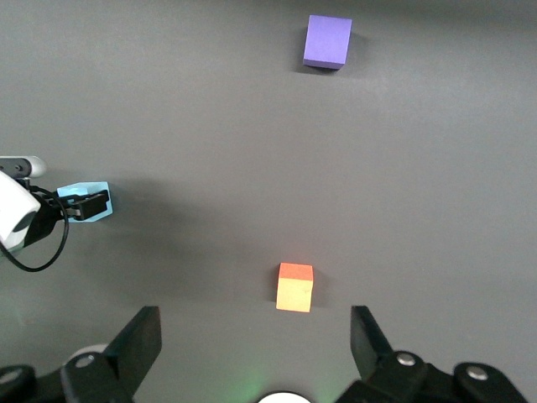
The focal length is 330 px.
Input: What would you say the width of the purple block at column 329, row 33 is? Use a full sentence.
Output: The breadth of the purple block at column 329, row 33 is about 0.062 metres.
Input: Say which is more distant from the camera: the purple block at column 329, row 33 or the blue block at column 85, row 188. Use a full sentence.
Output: Of the purple block at column 329, row 33 and the blue block at column 85, row 188, the one with the larger depth is the blue block.
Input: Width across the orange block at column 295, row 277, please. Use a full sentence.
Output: The orange block at column 295, row 277 is approximately 0.060 metres in width.
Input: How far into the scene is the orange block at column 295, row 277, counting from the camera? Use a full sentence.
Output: Relative to the camera, the orange block at column 295, row 277 sits at a depth of 0.572 metres.
